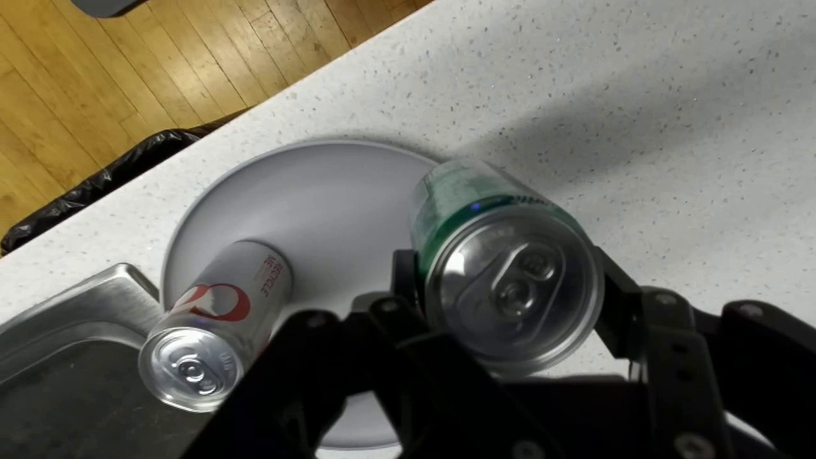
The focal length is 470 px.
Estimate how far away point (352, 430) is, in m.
0.393
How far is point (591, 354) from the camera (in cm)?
38.6
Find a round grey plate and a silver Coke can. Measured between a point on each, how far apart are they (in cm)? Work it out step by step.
Round grey plate: at (313, 199), depth ≈ 31.7 cm
Silver Coke can: at (208, 340), depth ≈ 23.6 cm
Gap across the image ≈ 8.3 cm
Depth gap = 31.7 - 23.6 = 8.1 cm
Distance = sqrt(gap across the image^2 + depth gap^2) = sqrt(8.3^2 + 8.1^2) = 11.6 cm
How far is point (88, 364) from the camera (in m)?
0.523
